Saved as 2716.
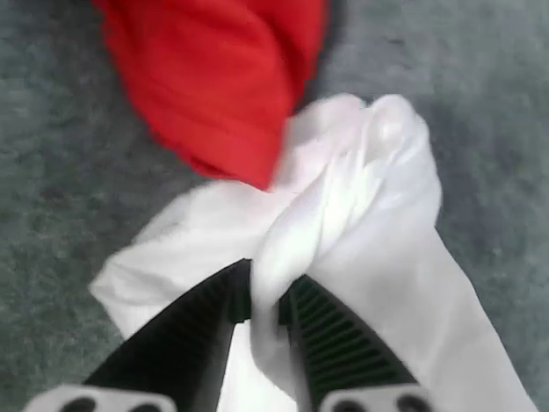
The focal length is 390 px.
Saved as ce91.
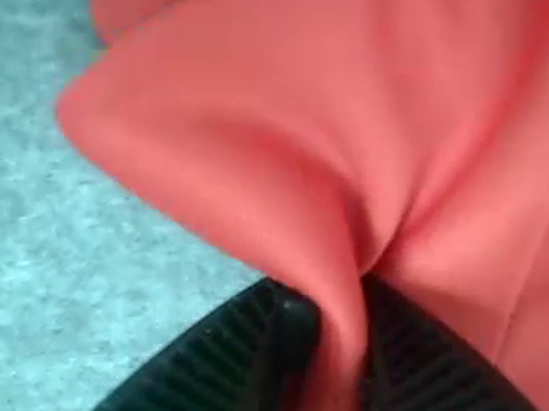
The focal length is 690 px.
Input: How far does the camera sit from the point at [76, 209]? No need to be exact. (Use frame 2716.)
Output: 0.15 m
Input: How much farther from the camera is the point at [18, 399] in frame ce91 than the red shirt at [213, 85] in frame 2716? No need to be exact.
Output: 0.03 m
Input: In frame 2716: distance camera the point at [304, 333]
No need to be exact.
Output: 0.10 m
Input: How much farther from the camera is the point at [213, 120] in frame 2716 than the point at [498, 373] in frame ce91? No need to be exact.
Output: 0.02 m
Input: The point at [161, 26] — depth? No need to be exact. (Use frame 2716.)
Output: 0.12 m
